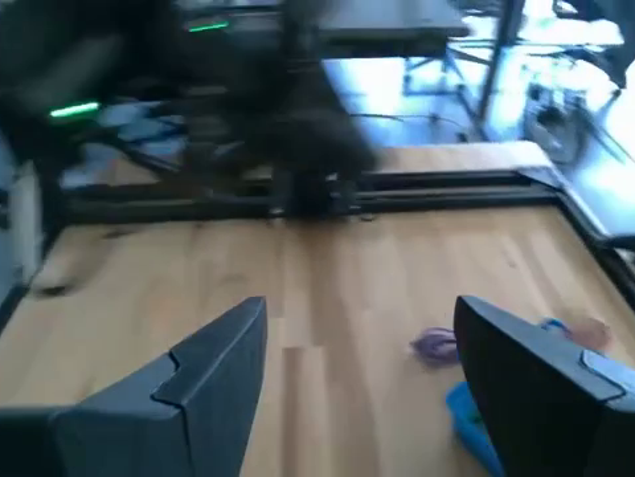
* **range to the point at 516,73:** 295.9 centimetres
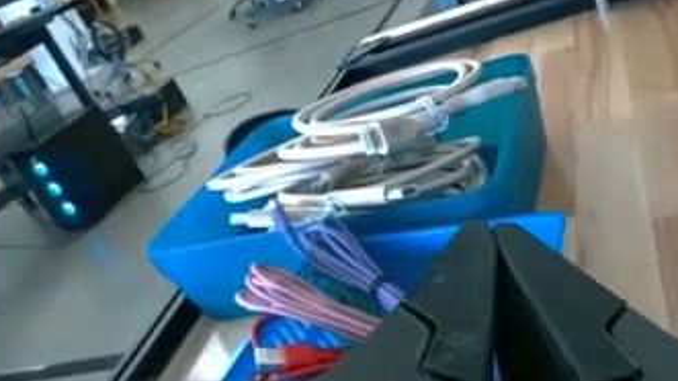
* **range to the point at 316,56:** 406.3 centimetres
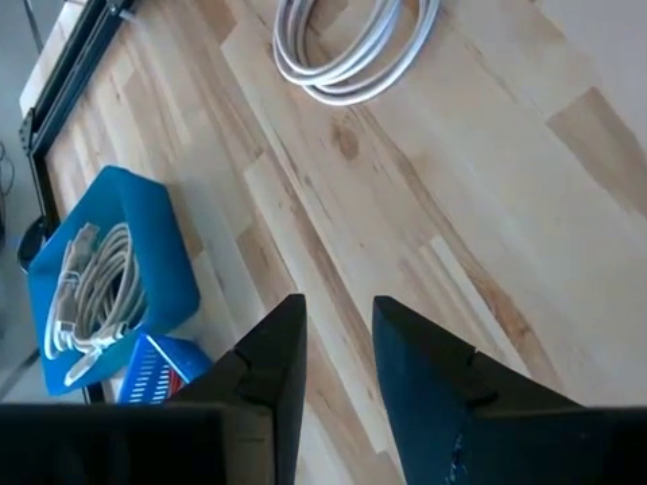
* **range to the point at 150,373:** 44.5 centimetres
